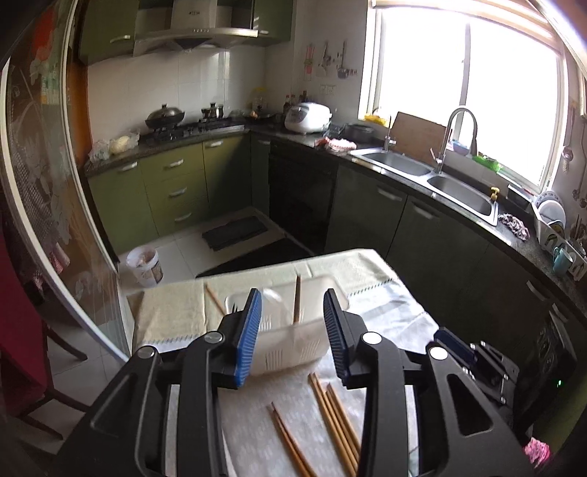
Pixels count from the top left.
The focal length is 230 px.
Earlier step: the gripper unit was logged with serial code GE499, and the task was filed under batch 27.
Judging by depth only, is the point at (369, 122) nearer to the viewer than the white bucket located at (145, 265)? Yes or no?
No
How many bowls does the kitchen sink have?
The sink has two bowls.
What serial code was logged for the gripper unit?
GE499
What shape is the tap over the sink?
A curved, arched hook
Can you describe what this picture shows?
A black two-fingered gripper hangs over a cloth-covered table with a white container and several chopsticks, in a kitchen with green cabinets, dark counters and a bright window.
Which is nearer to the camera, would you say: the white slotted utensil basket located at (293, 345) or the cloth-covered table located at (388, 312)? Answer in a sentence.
In the depth comparison of the white slotted utensil basket located at (293, 345) and the cloth-covered table located at (388, 312), the closer one is the white slotted utensil basket.
